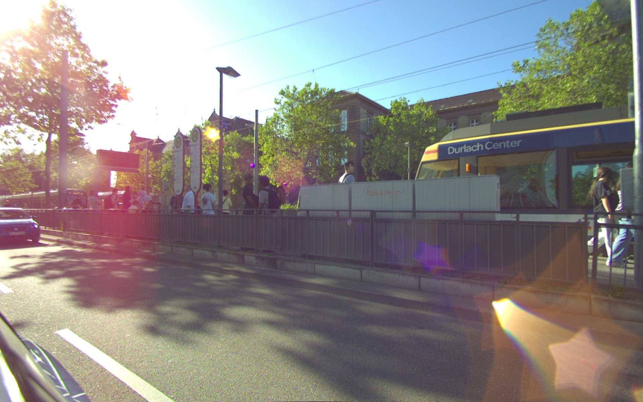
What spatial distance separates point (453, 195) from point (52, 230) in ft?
60.2

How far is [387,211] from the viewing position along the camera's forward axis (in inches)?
218

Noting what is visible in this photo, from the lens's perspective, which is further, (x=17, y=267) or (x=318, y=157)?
(x=318, y=157)

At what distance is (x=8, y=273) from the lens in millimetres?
7496

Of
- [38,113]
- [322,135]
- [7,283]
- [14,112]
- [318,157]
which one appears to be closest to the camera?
[7,283]

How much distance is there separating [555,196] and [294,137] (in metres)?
30.0

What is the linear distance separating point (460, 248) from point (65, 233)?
1605 cm

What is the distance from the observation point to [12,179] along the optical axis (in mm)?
72301

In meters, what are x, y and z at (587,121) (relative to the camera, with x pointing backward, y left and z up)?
(-6.94, -5.64, 1.59)

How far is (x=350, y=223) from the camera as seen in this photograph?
588 centimetres

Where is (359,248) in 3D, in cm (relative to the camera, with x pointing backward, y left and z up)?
(-573, -75, -81)

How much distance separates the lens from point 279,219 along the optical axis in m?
6.93

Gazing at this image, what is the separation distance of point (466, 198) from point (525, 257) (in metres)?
1.06

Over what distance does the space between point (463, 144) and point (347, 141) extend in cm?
3084

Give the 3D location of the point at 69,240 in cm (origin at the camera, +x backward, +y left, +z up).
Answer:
(-1368, 1013, -161)

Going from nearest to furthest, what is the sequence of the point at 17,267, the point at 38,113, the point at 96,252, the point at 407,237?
the point at 407,237 → the point at 17,267 → the point at 96,252 → the point at 38,113

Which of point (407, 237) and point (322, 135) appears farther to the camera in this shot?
point (322, 135)

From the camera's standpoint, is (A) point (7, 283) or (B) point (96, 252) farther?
(B) point (96, 252)

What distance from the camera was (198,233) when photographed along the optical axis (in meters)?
8.67

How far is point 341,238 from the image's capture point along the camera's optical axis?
19.6 feet

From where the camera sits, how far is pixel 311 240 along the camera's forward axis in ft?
20.8

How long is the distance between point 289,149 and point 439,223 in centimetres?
2997

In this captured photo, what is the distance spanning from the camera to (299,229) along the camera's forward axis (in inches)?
260
